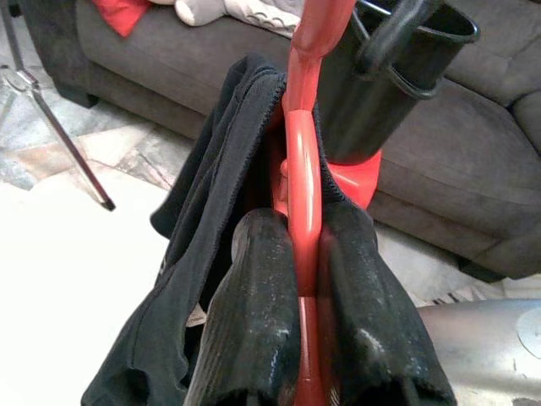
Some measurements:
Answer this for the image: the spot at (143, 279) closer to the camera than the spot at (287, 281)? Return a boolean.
false
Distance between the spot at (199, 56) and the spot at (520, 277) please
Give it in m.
I'd say 1.203 m.
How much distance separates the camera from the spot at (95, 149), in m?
About 1.057 m.
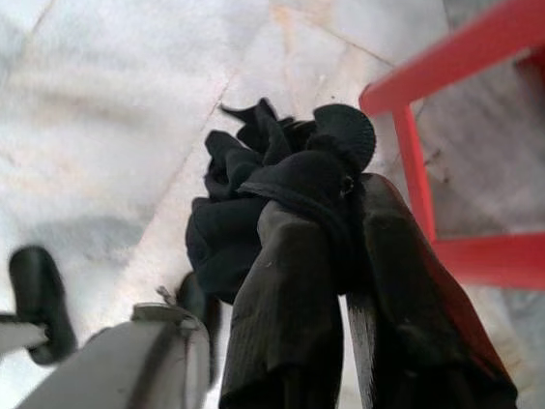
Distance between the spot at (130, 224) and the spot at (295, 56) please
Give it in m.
I'd say 0.391 m.
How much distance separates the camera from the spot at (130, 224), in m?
About 0.634 m.
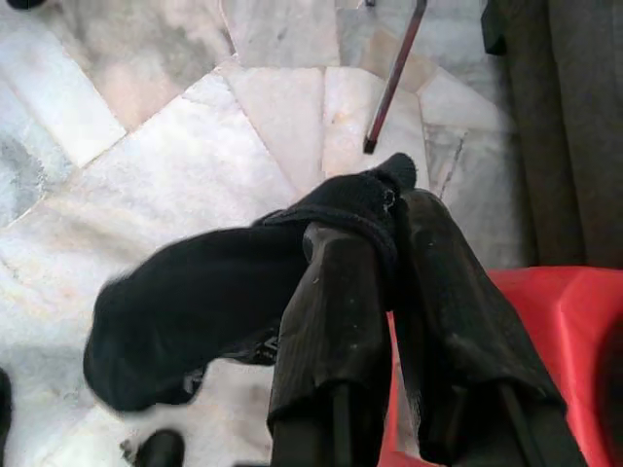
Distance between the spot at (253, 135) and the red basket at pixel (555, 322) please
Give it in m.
I'd say 0.611 m.
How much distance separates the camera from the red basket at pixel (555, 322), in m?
About 0.377 m.
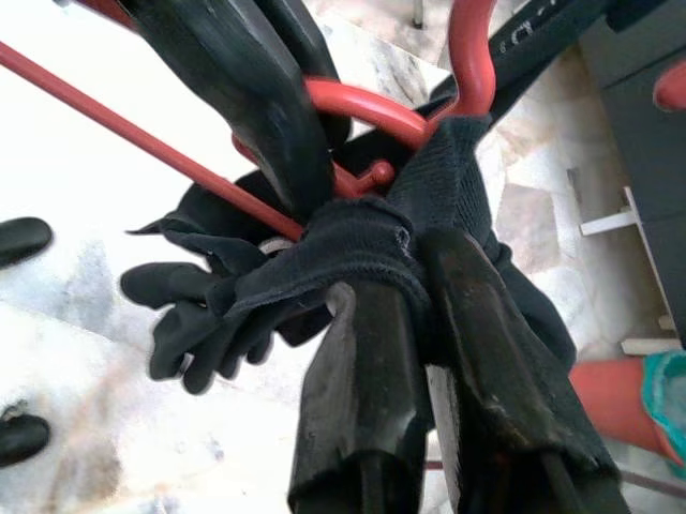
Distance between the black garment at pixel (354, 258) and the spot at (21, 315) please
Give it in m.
I'd say 0.799 m.
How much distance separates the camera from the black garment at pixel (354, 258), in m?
About 0.080 m.
